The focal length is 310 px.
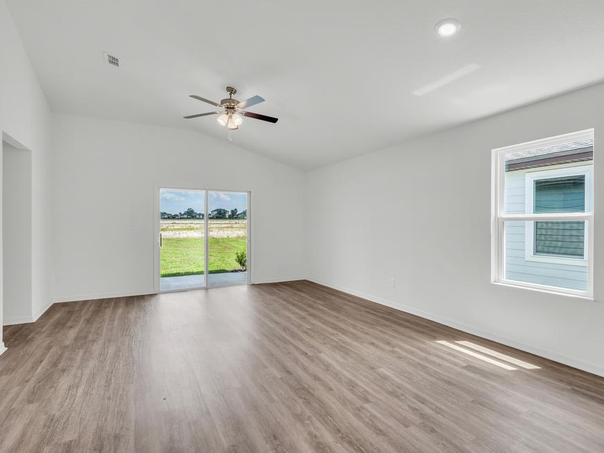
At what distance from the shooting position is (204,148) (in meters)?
6.42

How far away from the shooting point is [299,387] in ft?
8.37

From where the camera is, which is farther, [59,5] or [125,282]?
[125,282]

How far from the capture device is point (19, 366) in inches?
115

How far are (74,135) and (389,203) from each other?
553 centimetres

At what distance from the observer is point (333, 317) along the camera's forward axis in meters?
4.51

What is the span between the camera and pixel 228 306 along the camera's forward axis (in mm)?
5060

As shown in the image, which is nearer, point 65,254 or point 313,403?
point 313,403

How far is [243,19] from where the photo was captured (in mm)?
2755

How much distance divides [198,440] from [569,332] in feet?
11.0

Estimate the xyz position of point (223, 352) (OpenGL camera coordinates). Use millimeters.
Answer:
(-819, -1321, -3273)

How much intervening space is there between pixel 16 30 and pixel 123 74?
1.05 m

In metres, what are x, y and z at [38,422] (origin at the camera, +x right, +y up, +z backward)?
(-1.76, -1.31, -2.09)

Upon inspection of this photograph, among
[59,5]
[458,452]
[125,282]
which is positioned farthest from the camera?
[125,282]

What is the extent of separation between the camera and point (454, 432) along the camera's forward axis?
1989 millimetres

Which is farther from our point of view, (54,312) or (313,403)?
(54,312)

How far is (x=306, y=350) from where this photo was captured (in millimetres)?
3314

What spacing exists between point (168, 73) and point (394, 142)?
333 centimetres

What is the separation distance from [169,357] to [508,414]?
295cm

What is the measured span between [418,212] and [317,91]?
2219 millimetres

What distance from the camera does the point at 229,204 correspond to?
6744 millimetres

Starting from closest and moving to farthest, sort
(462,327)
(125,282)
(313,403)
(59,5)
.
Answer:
(313,403), (59,5), (462,327), (125,282)

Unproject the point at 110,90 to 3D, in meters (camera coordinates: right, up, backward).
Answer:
(-2.79, 1.98, -4.54)
